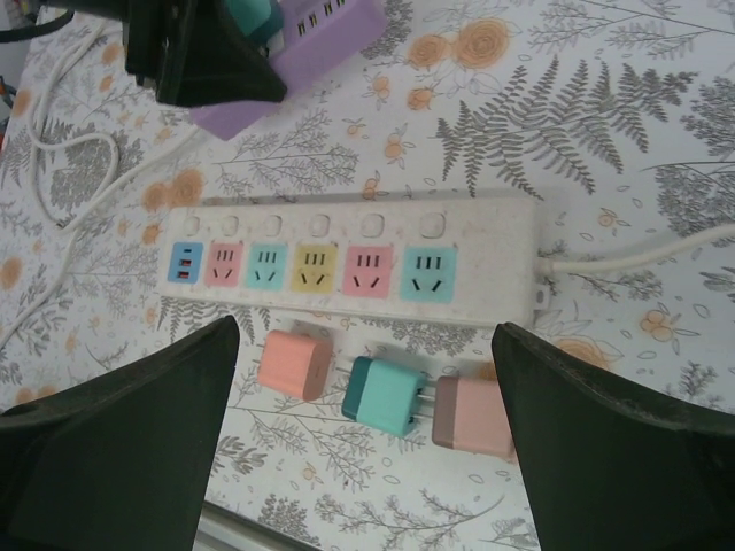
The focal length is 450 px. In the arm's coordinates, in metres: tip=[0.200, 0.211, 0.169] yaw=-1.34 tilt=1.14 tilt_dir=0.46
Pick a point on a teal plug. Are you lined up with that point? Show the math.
Teal plug: at (381, 396)
Spot straight below the gripper: (479, 352)
Offset right in the picture ~ -0.056 m
Offset up in the picture ~ -0.027 m
Picture right, in the arm's axes = (cos(yaw), sin(yaw)) = (cos(-1.34), sin(-1.34)) = (0.229, -0.973)
Picture up, in the arm's axes = (-sin(yaw), cos(yaw)) = (0.973, 0.229)
Move = offset right * picture right + offset up * picture up = -0.056 * (0.229, -0.973) + (-0.027) * (0.973, 0.229) = (-0.039, 0.048) m
New position = tip + move = (0.200, 0.211) + (-0.039, 0.048) = (0.161, 0.259) m
Length of the move = sqrt((-0.039)**2 + 0.048**2) = 0.062 m
Lined up (within 0.02 m)? 0.062 >= 0.02, so no
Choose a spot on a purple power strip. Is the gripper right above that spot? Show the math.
Purple power strip: at (348, 25)
Spot straight below the gripper: (479, 352)
Offset right in the picture ~ -0.051 m
Offset up in the picture ~ 0.199 m
Picture right, in the arm's axes = (cos(yaw), sin(yaw)) = (cos(-1.34), sin(-1.34)) = (0.229, -0.973)
Picture up, in the arm's axes = (-sin(yaw), cos(yaw)) = (0.973, 0.229)
Move = offset right * picture right + offset up * picture up = -0.051 * (0.229, -0.973) + 0.199 * (0.973, 0.229) = (0.182, 0.095) m
New position = tip + move = (0.200, 0.211) + (0.182, 0.095) = (0.382, 0.306) m
Length of the move = sqrt(0.182**2 + 0.095**2) = 0.205 m
Lined up (within 0.02 m)? 0.205 >= 0.02, so no
